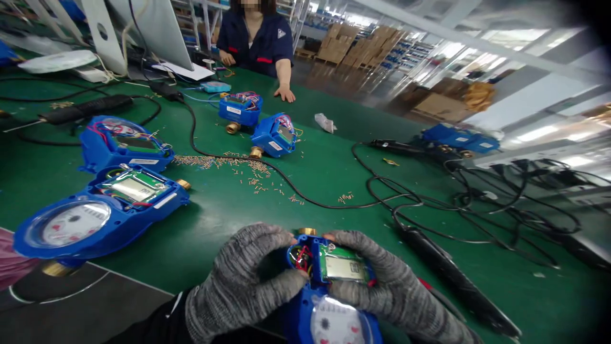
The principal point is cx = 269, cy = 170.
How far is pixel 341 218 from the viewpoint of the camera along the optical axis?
0.332m

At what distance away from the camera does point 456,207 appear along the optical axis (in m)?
0.440

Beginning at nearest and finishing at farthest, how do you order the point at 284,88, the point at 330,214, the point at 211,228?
the point at 211,228
the point at 330,214
the point at 284,88

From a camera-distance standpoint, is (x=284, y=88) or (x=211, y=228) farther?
(x=284, y=88)

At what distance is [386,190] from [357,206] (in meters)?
0.138

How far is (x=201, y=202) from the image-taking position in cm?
30.6

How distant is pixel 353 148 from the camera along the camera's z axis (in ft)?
1.772

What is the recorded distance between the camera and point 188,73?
630 millimetres

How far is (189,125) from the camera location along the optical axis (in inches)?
18.24

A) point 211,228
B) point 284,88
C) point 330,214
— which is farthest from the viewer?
point 284,88

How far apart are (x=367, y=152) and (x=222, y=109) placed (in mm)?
531

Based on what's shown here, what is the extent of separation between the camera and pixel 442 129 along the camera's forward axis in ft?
2.157

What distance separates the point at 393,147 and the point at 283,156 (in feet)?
1.480

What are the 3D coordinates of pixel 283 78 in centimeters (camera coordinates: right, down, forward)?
(7.2, -65.0, 78.4)

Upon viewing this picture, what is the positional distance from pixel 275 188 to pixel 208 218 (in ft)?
0.528

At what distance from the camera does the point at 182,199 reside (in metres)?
0.240

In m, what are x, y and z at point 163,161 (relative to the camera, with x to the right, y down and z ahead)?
(-0.213, -0.027, 0.296)

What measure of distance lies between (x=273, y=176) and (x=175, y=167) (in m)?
0.238

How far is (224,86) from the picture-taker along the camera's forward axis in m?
0.653

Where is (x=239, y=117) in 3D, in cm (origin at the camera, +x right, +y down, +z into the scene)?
(-8.5, -20.2, 41.9)

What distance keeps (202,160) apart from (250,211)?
0.676ft
